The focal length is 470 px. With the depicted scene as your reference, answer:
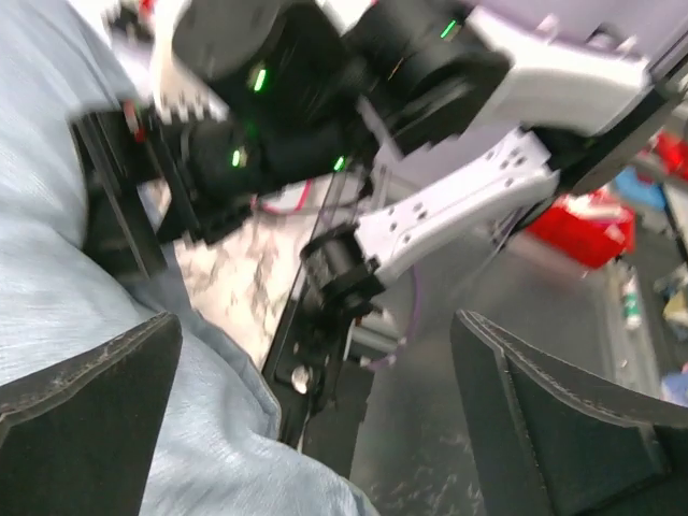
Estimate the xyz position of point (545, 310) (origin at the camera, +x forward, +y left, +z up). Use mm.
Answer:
(736, -319, -83)

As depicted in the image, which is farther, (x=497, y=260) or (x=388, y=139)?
(x=497, y=260)

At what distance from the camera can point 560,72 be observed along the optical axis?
0.306 m

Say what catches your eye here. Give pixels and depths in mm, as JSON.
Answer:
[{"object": "red bin", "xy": [590, 230], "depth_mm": 784}]

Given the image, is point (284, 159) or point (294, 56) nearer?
point (294, 56)

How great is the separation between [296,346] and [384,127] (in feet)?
1.118

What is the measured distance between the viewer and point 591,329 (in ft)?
2.457

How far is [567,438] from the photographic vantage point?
77 millimetres

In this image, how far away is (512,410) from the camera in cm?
10.0

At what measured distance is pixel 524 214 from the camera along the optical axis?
2.396 ft

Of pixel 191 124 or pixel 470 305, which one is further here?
pixel 470 305

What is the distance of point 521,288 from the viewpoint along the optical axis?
743 mm

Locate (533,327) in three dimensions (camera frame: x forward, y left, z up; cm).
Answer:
(70.5, -28.8, -10.5)

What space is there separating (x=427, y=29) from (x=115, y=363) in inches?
8.88

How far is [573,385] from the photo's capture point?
8.6cm

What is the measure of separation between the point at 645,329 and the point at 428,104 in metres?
0.727

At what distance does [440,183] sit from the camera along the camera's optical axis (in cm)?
46.0

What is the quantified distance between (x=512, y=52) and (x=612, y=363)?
617 millimetres
